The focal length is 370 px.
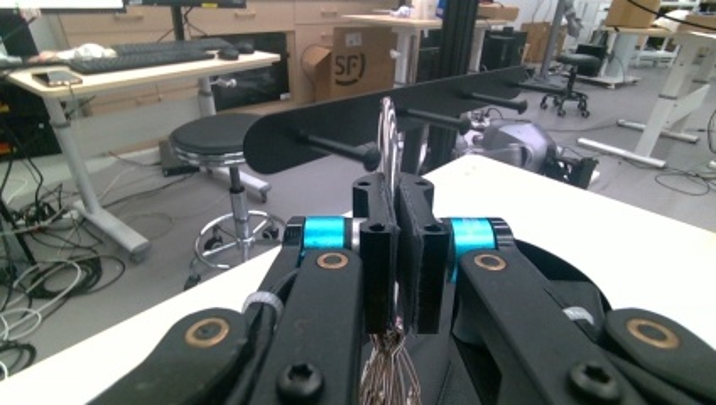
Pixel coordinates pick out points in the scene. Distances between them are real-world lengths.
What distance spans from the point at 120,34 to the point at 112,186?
787 mm

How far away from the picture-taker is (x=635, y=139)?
2.509 m

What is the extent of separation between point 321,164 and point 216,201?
2.031 ft

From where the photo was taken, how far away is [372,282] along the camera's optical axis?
85 millimetres

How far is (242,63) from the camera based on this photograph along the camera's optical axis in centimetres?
133.4

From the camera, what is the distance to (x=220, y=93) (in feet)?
8.063

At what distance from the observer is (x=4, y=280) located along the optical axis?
116.4cm

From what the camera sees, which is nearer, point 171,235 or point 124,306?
point 124,306

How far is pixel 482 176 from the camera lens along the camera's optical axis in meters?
0.566

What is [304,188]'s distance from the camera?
182.0 centimetres

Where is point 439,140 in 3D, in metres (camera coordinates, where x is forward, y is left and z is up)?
(1.331, -0.296, 0.223)

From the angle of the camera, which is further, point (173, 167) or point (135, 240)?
point (173, 167)

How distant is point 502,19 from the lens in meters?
2.247

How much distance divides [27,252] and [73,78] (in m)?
0.670

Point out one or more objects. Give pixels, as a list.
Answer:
- key ring (387, 134)

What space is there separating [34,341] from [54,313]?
0.106 meters

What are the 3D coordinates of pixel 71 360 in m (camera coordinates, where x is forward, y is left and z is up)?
(0.279, 0.220, -0.121)

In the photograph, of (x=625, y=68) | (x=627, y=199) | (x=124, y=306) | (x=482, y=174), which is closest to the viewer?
(x=482, y=174)
